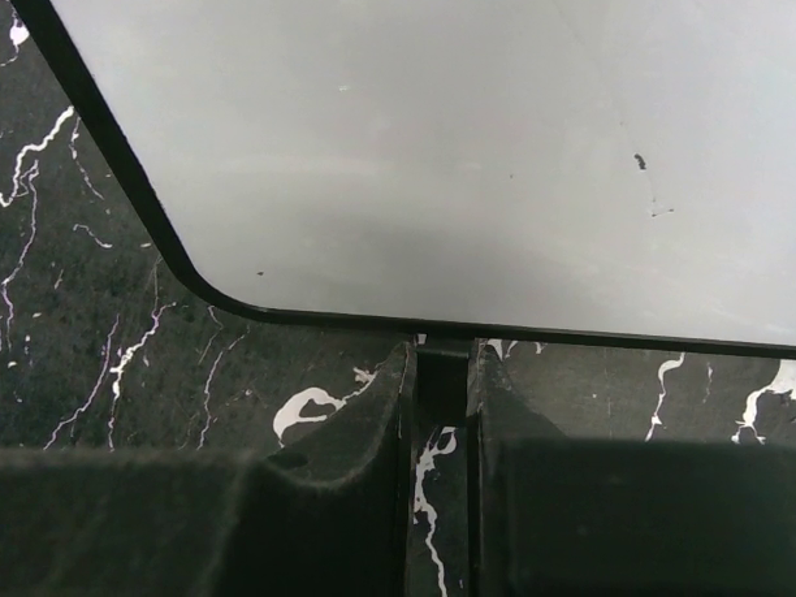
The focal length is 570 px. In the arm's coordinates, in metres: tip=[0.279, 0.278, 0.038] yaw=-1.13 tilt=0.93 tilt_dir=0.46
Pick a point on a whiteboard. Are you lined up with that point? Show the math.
Whiteboard: at (671, 155)
Going straight down, the gripper lands at: (451, 352)
Offset right in the picture ≈ 0.043 m
Offset up in the picture ≈ 0.039 m
Picture right, in the arm's axes = (cos(yaw), sin(yaw)) = (cos(-1.13), sin(-1.13)) = (0.427, -0.904)
Picture up, in the arm's axes = (-sin(yaw), cos(yaw)) = (0.904, 0.427)
Move = offset right × picture right + offset up × picture up = 0.043 × (0.427, -0.904) + 0.039 × (0.904, 0.427) = (0.054, -0.022) m
Goal = tip + move = (0.279, 0.278) + (0.054, -0.022) = (0.333, 0.256) m
Length of the move = √(0.054² + (-0.022)²) = 0.058 m
Lined up (within 0.02 m)? 0.058 ≥ 0.02, so no
